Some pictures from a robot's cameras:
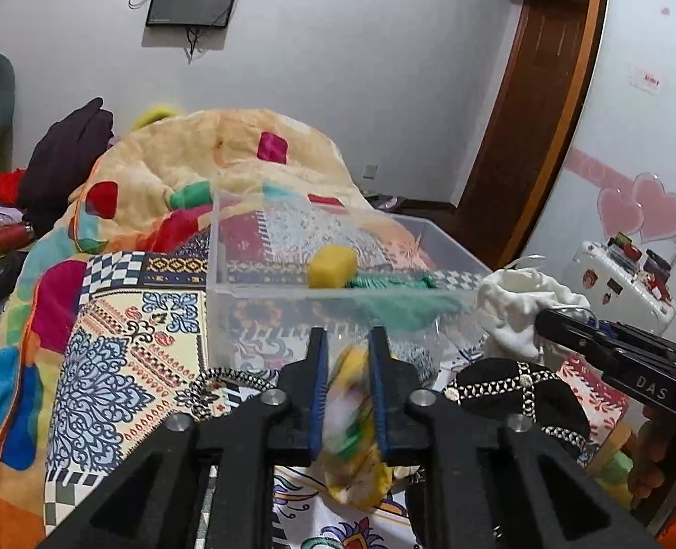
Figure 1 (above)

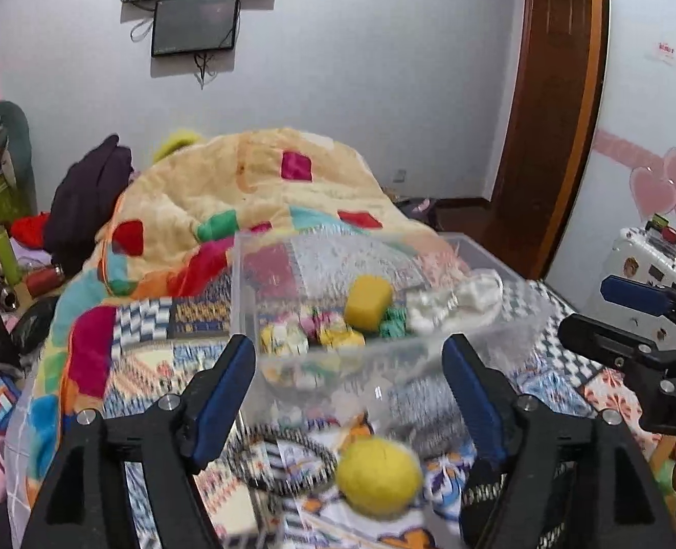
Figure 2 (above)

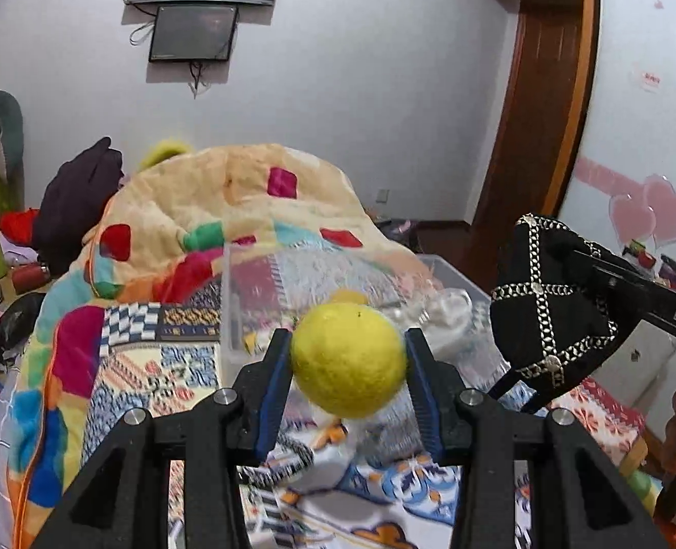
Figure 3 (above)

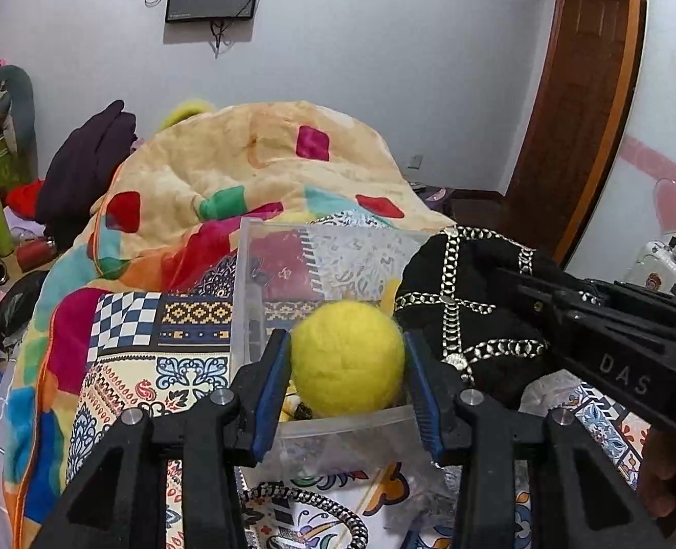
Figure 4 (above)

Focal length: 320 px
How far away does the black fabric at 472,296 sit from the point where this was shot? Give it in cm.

14.9 cm or so.

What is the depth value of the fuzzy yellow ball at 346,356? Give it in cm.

It's roughly 10.0 cm from the lens.

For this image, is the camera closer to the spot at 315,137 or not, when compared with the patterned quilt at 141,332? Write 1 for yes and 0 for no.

0

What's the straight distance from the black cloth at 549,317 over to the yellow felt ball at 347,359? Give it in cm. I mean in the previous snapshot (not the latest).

11.1 cm

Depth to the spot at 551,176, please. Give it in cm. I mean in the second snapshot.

It's 161.2 cm away.

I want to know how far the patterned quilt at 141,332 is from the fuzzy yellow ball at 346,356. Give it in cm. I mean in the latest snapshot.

I get 18.5 cm.

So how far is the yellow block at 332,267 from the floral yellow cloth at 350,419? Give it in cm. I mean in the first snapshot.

Around 19.2 cm, point to point.

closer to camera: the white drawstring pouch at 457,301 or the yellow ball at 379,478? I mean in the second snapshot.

Looks like the yellow ball.

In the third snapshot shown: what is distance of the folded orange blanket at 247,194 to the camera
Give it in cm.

The folded orange blanket at 247,194 sits about 74.2 cm away.

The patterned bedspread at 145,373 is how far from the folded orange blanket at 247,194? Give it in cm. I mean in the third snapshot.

Approximately 59.7 cm.

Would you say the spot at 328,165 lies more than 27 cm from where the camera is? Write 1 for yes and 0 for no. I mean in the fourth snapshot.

1

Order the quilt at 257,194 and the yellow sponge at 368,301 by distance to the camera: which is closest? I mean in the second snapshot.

The nearer one is the yellow sponge.

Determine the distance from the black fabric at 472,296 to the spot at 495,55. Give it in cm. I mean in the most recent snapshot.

They're about 209.0 cm apart.

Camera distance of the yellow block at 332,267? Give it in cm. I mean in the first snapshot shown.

It's about 29.1 cm away.

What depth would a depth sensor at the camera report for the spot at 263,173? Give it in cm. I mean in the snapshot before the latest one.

Approximately 77.7 cm.

